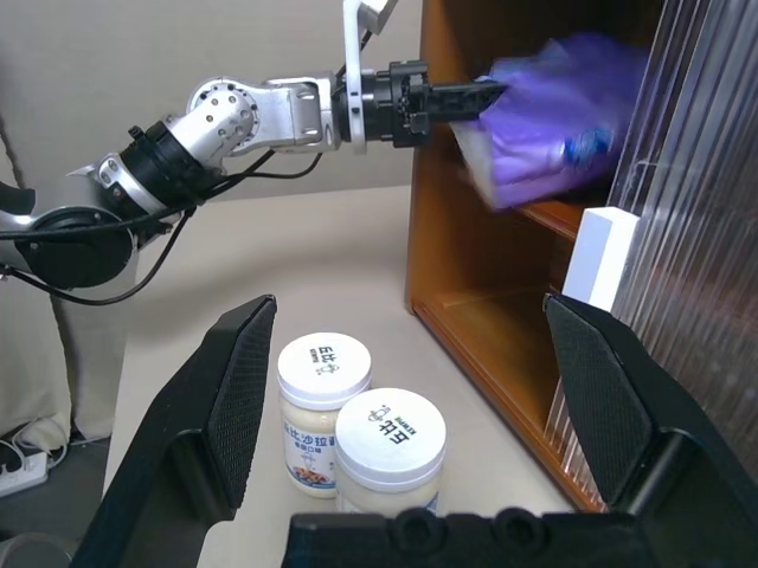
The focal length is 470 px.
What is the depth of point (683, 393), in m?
0.07
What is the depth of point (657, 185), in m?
0.21
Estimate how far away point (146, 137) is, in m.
0.33
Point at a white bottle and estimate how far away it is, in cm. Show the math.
Position in the image: (325, 367)
Endpoints: (325, 333), (325, 497)
Span in pixels = 497 - 333 = 164 px
True span: about 10.0 cm
Depth = focal length * true span / span in pixels = 470 * 10.0 / 164 = 28.7 cm
